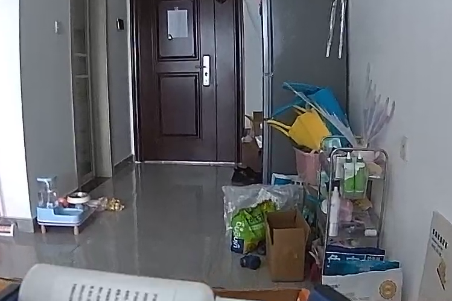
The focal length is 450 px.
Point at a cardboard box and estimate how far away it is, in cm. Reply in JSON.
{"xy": [288, 231], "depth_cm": 207.2}
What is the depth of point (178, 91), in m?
4.68
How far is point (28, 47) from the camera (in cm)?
269.7
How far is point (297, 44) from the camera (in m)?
2.71
